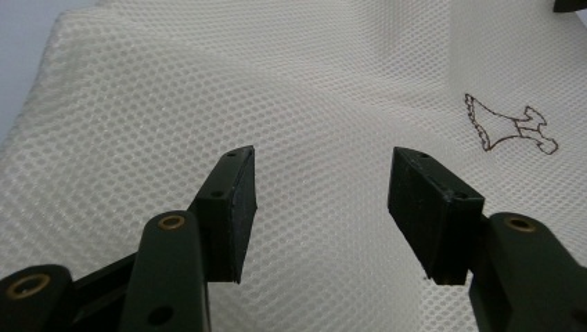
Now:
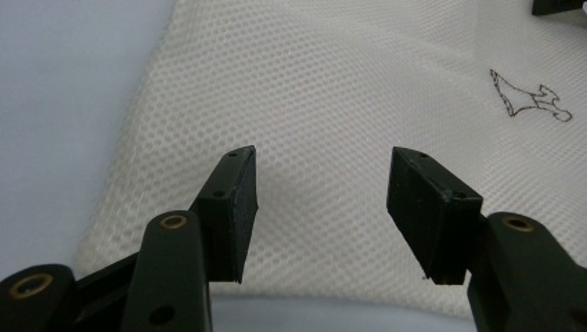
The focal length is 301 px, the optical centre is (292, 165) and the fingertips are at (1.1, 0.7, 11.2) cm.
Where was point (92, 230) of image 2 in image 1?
[77, 234]
